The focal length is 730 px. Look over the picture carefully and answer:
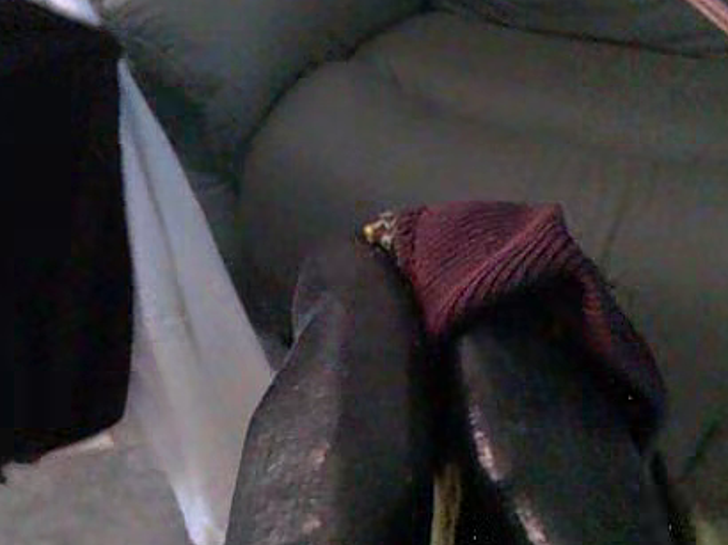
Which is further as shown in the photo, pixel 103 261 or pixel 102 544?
pixel 102 544

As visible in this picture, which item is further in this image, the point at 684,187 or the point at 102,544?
the point at 102,544

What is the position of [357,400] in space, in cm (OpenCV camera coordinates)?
(-0.1, 1.1, 6.3)

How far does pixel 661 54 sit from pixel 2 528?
100.1 centimetres

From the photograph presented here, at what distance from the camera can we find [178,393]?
0.563 m

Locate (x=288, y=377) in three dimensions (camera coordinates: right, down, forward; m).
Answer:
(-0.007, 0.010, 0.068)

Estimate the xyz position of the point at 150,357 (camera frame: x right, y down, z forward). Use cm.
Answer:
(-16.0, 6.4, 54.4)

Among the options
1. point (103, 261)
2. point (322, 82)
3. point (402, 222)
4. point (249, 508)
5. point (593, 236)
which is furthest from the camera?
point (322, 82)

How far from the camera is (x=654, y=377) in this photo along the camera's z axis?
0.072 meters

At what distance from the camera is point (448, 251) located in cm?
7.4

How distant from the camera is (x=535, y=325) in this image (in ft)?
0.229

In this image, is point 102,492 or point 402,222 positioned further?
point 102,492

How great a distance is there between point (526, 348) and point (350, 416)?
0.018m

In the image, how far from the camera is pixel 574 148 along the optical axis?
71.7 centimetres

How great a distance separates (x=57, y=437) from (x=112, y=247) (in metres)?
0.166

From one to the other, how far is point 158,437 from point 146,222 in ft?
0.684

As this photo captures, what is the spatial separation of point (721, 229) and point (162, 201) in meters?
0.458

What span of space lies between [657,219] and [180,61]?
18.55 inches

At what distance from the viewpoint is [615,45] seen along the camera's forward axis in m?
0.900

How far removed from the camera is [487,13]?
0.947 meters

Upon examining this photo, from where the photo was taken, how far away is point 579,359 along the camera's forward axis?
2.72 inches

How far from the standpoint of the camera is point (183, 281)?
0.517m

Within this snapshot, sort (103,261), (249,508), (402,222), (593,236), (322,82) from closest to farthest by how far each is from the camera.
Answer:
(249,508) → (402,222) → (103,261) → (593,236) → (322,82)
